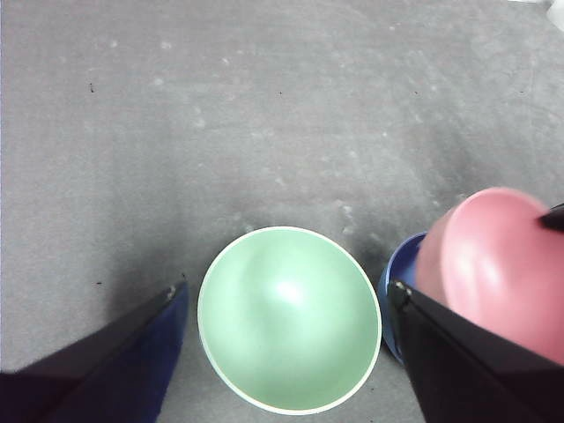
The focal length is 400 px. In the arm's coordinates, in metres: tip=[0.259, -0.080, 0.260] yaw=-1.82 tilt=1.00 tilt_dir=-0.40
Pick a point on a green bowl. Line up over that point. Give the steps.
Green bowl: pixel (290, 320)
Spot straight below the gripper: (218, 419)
Gap right in the image ~ 0.058 m
Gap up in the image ~ 0.085 m
Image right, in the arm's axes = (cos(yaw), sin(yaw)) = (cos(-1.82), sin(-1.82)) = (-0.247, -0.969)
Image up, in the arm's axes = (-sin(yaw), cos(yaw)) = (0.969, -0.247)
Move = gap right * image right + gap up * image up = 0.058 * (-0.247, -0.969) + 0.085 * (0.969, -0.247) = (0.068, -0.077) m
New position = tip + move = (0.259, -0.080) + (0.068, -0.077) = (0.327, -0.157) m
Distance to move = sqrt(0.068**2 + (-0.077)**2) = 0.103 m
Lined up already (within 0.02 m)? 0.103 >= 0.02, so no
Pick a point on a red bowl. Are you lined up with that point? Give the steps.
Red bowl: pixel (502, 269)
Spot straight below the gripper: (218, 419)
Gap right in the image ~ 0.222 m
Gap up in the image ~ 0.108 m
Image right, in the arm's axes = (cos(yaw), sin(yaw)) = (cos(-1.82), sin(-1.82)) = (-0.247, -0.969)
Image up, in the arm's axes = (-sin(yaw), cos(yaw)) = (0.969, -0.247)
Move = gap right * image right + gap up * image up = 0.222 * (-0.247, -0.969) + 0.108 * (0.969, -0.247) = (0.050, -0.242) m
New position = tip + move = (0.259, -0.080) + (0.050, -0.242) = (0.309, -0.322) m
Distance to move = sqrt(0.050**2 + (-0.242)**2) = 0.247 m
Lined up (within 0.02 m)? 0.247 >= 0.02, so no
